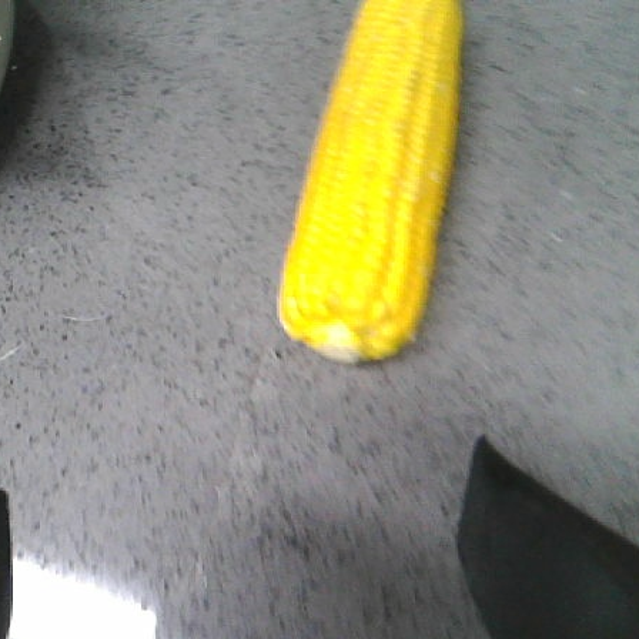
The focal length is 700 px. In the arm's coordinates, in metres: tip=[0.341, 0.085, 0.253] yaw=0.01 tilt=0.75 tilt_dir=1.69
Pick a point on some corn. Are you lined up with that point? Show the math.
Corn: pixel (360, 257)
Where the gripper would land, going straight down: (276, 567)
Gap right in the image ≈ 0.034 m
Gap up in the image ≈ 0.092 m
Image right, in the arm's axes = (cos(yaw), sin(yaw)) = (cos(0.01), sin(0.01)) = (1.000, 0.010)
Image up, in the arm's axes = (-sin(yaw), cos(yaw)) = (-0.010, 1.000)
Move = gap right × image right + gap up × image up = 0.034 × (1.000, 0.010) + 0.092 × (-0.010, 1.000) = (0.033, 0.092) m
New position = tip + move = (0.341, 0.085) + (0.033, 0.092) = (0.374, 0.177) m
Length of the move = √(0.033² + 0.092²) = 0.098 m
Lined up (within 0.02 m)? 0.098 ≥ 0.02, so no
